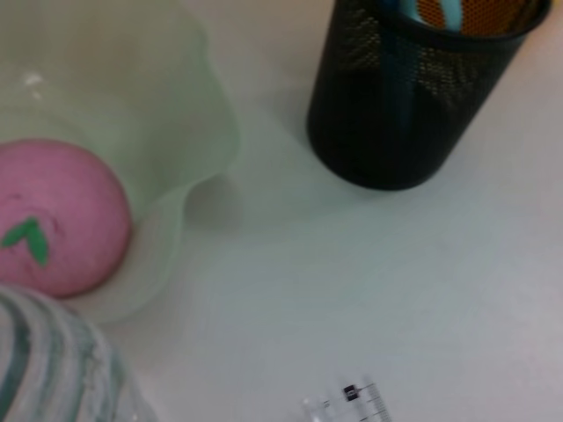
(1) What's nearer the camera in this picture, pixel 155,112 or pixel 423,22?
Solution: pixel 423,22
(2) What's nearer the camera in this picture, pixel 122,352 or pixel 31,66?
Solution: pixel 122,352
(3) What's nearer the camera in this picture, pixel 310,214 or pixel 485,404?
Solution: pixel 485,404
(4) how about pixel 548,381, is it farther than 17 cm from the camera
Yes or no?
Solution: yes
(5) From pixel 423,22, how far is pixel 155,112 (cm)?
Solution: 13.0 cm
